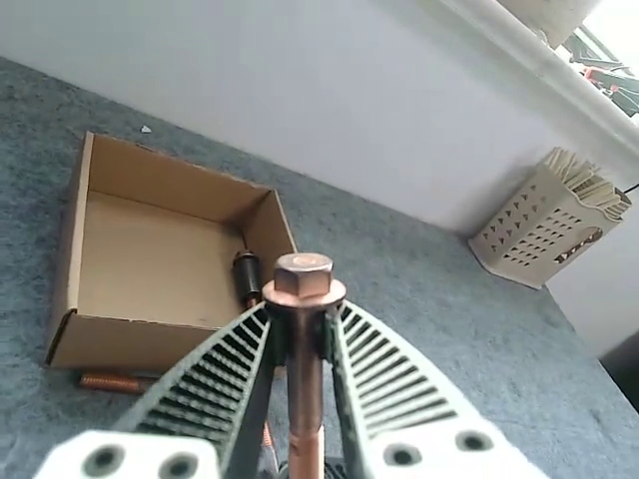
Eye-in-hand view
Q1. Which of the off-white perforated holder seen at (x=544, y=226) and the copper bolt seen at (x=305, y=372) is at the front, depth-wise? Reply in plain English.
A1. Should be the copper bolt.

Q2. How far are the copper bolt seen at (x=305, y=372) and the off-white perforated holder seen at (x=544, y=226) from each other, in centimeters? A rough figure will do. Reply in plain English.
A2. About 59 centimetres.

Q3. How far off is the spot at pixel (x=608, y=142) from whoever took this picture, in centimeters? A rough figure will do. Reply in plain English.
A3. I'd say 63 centimetres.

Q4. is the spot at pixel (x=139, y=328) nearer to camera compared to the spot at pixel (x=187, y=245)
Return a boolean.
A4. true

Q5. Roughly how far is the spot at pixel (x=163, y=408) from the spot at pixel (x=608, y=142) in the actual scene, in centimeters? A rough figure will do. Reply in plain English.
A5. Straight line: 72 centimetres.

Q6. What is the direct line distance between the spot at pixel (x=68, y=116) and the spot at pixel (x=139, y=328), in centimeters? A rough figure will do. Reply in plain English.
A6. Roughly 25 centimetres in a straight line.

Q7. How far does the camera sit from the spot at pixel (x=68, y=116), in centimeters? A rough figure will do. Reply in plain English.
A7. It's about 39 centimetres away.

